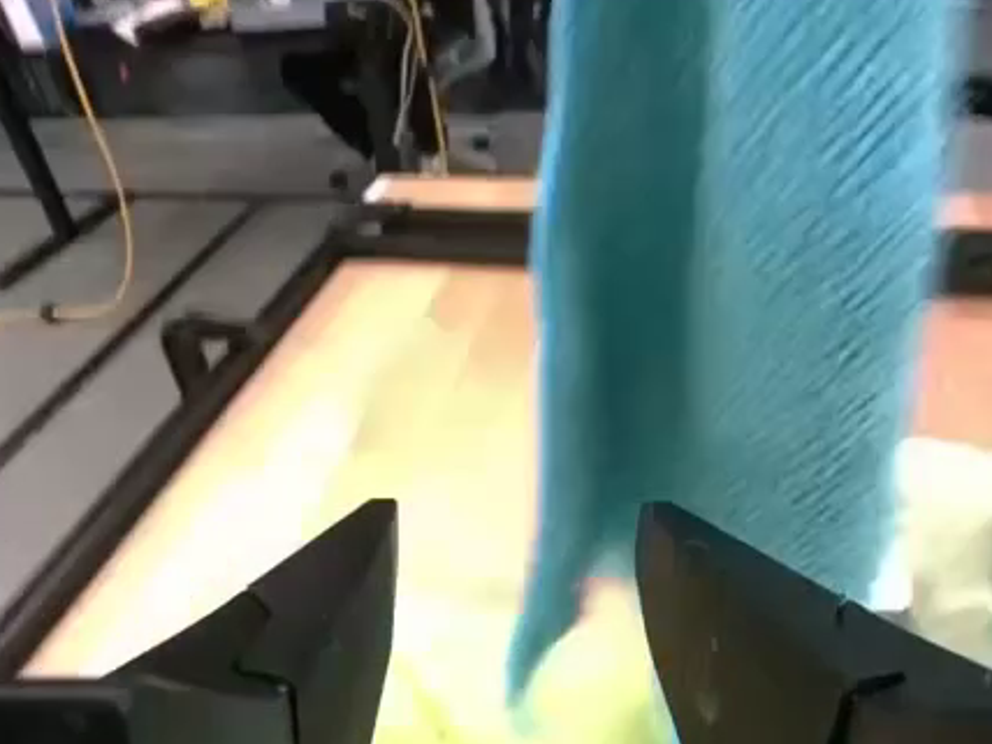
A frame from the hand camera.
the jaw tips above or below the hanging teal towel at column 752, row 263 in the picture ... Below.
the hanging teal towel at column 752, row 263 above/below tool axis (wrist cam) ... 3.8 cm up.
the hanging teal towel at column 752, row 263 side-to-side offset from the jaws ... 3.2 cm right.
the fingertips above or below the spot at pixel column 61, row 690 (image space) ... Above.
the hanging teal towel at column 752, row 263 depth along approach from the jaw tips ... 1.1 cm.
